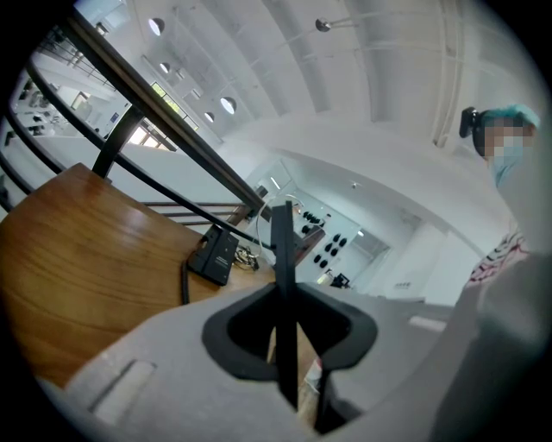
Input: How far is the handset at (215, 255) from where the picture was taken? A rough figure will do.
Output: 0.4m
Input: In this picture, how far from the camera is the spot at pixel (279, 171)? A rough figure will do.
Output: 4.0m
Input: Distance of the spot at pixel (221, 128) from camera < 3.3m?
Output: No
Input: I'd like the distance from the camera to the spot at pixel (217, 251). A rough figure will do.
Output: 0.4m
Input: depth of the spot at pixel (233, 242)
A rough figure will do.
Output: 0.5m
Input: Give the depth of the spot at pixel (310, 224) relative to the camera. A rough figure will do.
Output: 3.6m
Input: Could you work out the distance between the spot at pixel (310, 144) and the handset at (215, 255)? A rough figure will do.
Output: 2.6m
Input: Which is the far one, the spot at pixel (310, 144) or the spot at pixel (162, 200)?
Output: The spot at pixel (310, 144)
